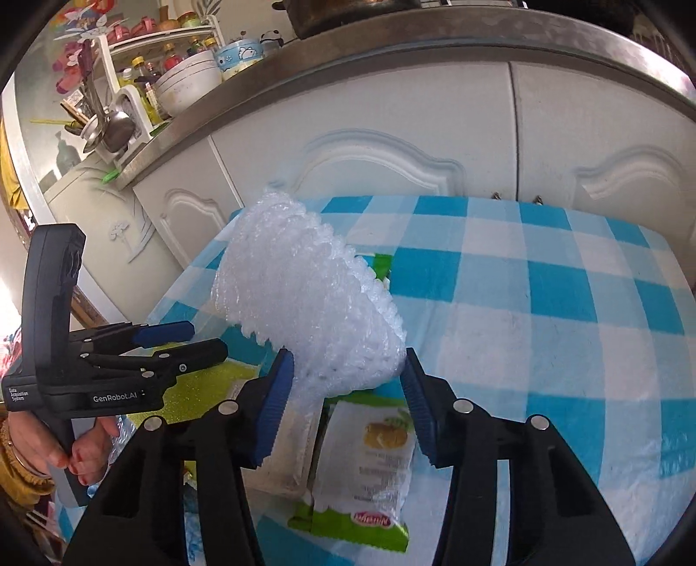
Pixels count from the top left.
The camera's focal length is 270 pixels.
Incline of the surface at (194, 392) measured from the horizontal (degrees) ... 1 deg
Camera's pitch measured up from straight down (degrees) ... 49 deg
